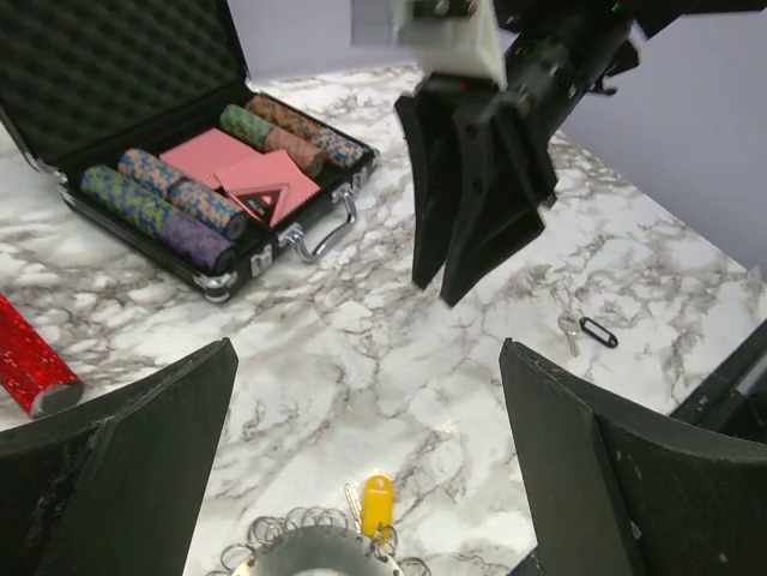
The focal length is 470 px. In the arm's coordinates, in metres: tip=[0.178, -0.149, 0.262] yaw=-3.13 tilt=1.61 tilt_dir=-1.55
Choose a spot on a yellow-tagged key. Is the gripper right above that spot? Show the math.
Yellow-tagged key: pixel (379, 489)
Where the gripper would land: (306, 552)
Error right in the picture ≈ 0.051 m
Error up in the picture ≈ 0.044 m
Picture right, in the arm's axes = (cos(yaw), sin(yaw)) = (cos(-3.13), sin(-3.13)) = (-1.000, -0.012)
Picture up, in the arm's axes = (-sin(yaw), cos(yaw)) = (0.012, -1.000)
Move = error right * picture right + error up * picture up = 0.051 * (-1.000, -0.012) + 0.044 * (0.012, -1.000) = (-0.050, -0.045) m
Goal = tip + move = (0.178, -0.149) + (-0.050, -0.045) = (0.128, -0.194) m
Distance to move = sqrt((-0.050)^2 + (-0.045)^2) = 0.067 m
Lined up (within 0.02 m)? 0.067 >= 0.02, so no
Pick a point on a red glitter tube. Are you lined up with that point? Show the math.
Red glitter tube: pixel (36, 377)
Where the gripper would land: (306, 552)
Error right in the picture ≈ -0.206 m
Error up in the picture ≈ 0.092 m
Picture right, in the arm's axes = (cos(yaw), sin(yaw)) = (cos(-3.13), sin(-3.13)) = (-1.000, -0.012)
Picture up, in the arm's axes = (-sin(yaw), cos(yaw)) = (0.012, -1.000)
Move = error right * picture right + error up * picture up = -0.206 * (-1.000, -0.012) + 0.092 * (0.012, -1.000) = (0.207, -0.090) m
Goal = tip + move = (0.178, -0.149) + (0.207, -0.090) = (0.385, -0.239) m
Distance to move = sqrt(0.207^2 + (-0.090)^2) = 0.226 m
Lined up (within 0.02 m)? 0.226 >= 0.02, so no
